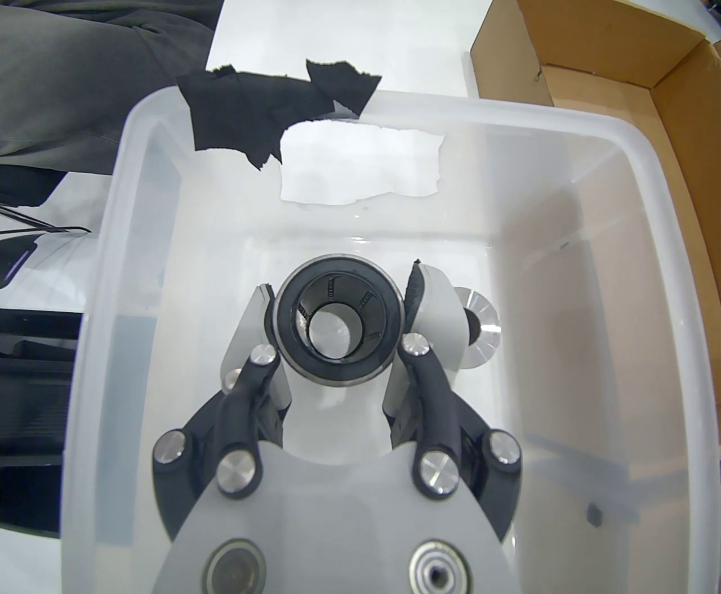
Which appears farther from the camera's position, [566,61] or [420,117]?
[566,61]

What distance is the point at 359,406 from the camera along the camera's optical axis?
0.530 feet

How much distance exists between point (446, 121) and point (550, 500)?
18.8 centimetres

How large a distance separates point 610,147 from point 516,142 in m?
0.04

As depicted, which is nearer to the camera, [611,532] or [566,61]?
[611,532]

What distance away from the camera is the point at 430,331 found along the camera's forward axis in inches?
3.89

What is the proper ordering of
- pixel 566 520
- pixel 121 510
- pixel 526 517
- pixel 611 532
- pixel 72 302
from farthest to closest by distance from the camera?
pixel 72 302
pixel 526 517
pixel 566 520
pixel 611 532
pixel 121 510

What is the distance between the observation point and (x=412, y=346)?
89mm

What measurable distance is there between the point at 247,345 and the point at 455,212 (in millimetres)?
135

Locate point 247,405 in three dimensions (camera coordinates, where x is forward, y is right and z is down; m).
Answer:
(0.073, -0.028, 0.032)

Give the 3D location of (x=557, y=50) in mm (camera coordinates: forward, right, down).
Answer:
(215, 187, -213)

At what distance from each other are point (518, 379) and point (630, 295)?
0.272ft

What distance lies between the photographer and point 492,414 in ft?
0.54

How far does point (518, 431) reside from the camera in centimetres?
15.5

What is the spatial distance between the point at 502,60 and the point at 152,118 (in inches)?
8.81

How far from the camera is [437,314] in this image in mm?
99

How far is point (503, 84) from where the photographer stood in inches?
7.02

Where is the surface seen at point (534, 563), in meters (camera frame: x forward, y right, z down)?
(0.132, 0.103, 0.153)

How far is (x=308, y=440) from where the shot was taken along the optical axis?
156mm

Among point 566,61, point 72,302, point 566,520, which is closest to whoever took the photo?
point 566,520

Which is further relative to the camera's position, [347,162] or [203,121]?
[347,162]

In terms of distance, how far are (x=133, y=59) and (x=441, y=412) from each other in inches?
17.76

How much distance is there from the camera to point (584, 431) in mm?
114
